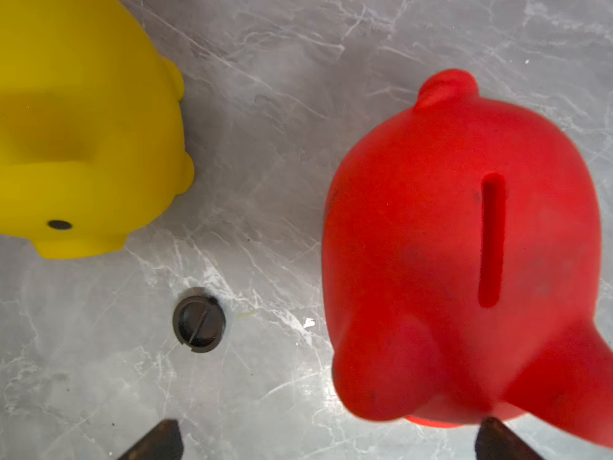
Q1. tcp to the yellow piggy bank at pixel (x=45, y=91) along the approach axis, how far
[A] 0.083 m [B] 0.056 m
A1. [B]

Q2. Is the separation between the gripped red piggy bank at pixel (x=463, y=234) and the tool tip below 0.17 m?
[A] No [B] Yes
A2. [B]

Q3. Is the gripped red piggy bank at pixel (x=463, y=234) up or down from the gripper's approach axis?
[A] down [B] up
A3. [B]

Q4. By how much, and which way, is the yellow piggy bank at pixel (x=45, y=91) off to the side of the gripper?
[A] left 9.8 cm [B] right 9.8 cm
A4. [A]

